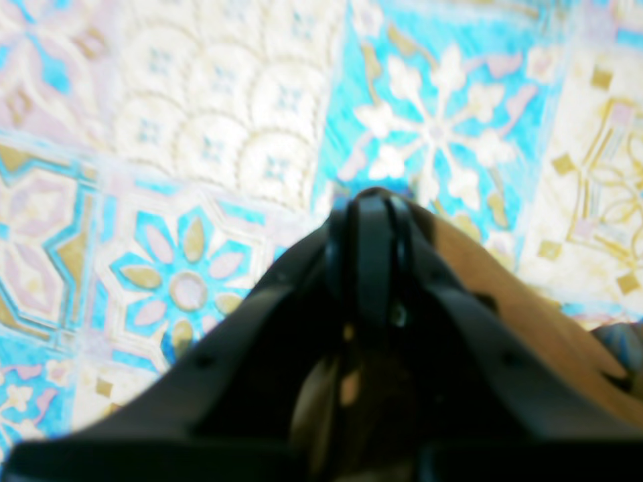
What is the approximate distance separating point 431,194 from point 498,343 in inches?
3.33

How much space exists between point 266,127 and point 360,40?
0.049m

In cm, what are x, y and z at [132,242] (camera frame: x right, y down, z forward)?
(-8.1, 0.1, 16.9)

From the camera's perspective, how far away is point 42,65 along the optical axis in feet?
0.557

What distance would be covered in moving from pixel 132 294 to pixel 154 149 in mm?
64

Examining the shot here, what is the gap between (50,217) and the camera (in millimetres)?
178

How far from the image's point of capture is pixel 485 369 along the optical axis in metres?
0.058

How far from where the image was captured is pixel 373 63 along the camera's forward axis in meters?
0.138

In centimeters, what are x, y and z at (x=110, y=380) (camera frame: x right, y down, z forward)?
(-9.6, 6.5, 18.0)

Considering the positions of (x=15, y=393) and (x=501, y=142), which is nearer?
(x=501, y=142)

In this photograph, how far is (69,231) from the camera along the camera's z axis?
17.6 centimetres

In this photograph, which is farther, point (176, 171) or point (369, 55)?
point (176, 171)

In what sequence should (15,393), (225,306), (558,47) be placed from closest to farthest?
(558,47), (225,306), (15,393)

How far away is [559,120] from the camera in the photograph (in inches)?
4.92

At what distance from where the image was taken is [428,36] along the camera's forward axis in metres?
0.133

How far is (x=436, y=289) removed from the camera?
8.0 cm

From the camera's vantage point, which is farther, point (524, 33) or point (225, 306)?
point (225, 306)

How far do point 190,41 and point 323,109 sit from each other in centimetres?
6.0

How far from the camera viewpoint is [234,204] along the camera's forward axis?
0.513ft

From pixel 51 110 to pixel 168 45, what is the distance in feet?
0.199

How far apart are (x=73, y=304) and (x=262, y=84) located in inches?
5.15

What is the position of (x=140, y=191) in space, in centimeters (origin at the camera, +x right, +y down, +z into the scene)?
(-7.6, -2.1, 16.6)

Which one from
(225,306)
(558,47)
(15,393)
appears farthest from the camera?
(15,393)
